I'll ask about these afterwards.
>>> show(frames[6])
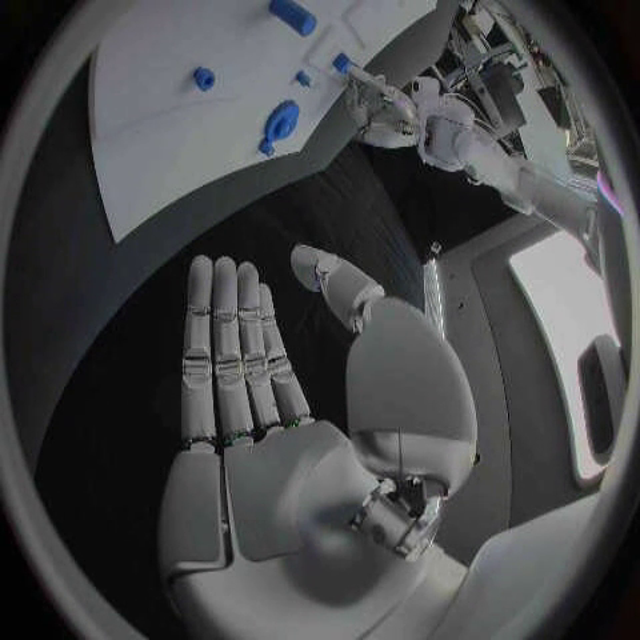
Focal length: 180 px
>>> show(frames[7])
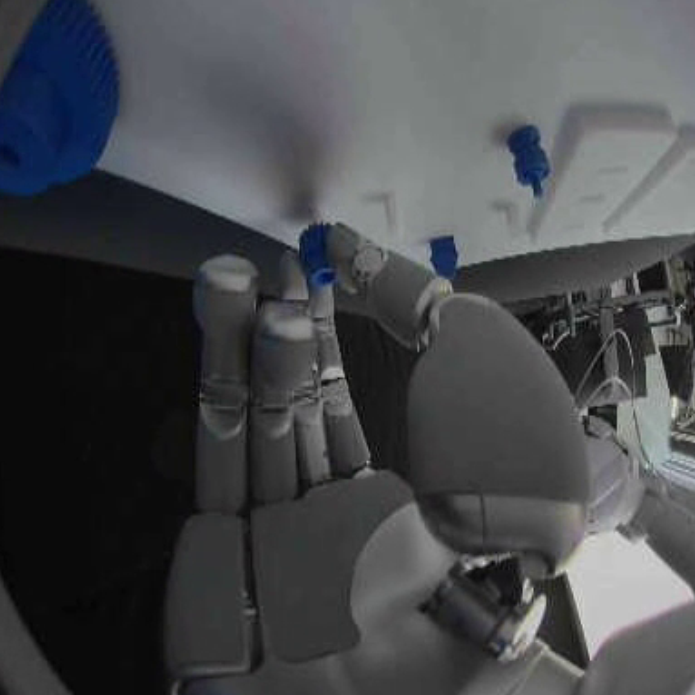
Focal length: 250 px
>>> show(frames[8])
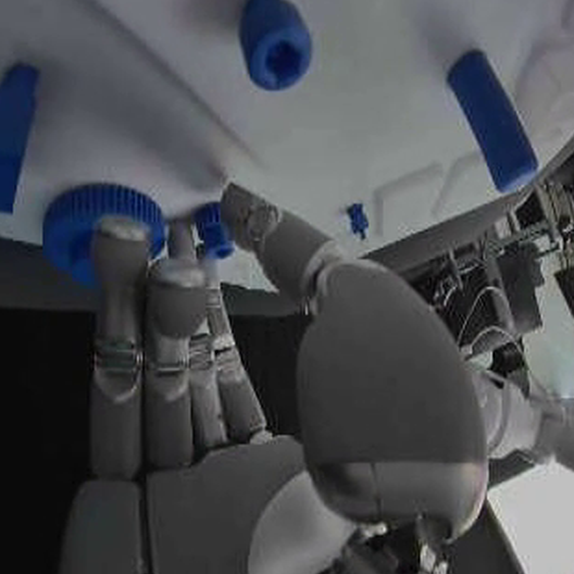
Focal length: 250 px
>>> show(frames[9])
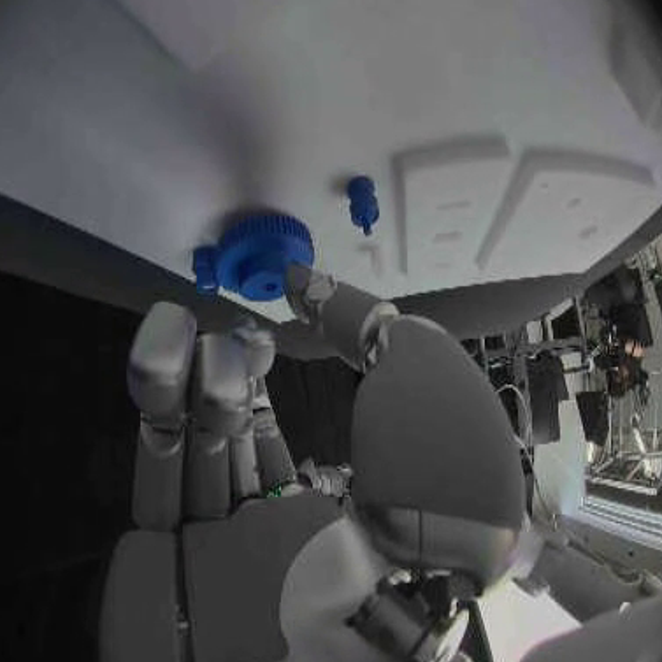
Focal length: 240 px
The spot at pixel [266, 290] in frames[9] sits 6 inches from the camera.
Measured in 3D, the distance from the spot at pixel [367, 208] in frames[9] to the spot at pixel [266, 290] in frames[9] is 3 inches.
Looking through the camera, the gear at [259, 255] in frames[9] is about 5 inches away.
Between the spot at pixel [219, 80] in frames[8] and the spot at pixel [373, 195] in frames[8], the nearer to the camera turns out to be the spot at pixel [219, 80] in frames[8].
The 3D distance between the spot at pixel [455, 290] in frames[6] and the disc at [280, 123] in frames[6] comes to 96 inches.
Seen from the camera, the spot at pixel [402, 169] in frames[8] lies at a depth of 6 inches.
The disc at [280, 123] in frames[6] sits 8 inches from the camera.
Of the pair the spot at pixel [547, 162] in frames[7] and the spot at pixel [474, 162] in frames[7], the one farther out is the spot at pixel [474, 162] in frames[7].
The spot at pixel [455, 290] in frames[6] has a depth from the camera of 72 inches.
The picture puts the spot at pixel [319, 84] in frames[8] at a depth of 3 inches.
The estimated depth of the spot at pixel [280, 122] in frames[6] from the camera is 8 inches.
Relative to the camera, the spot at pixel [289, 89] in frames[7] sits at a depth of 2 inches.
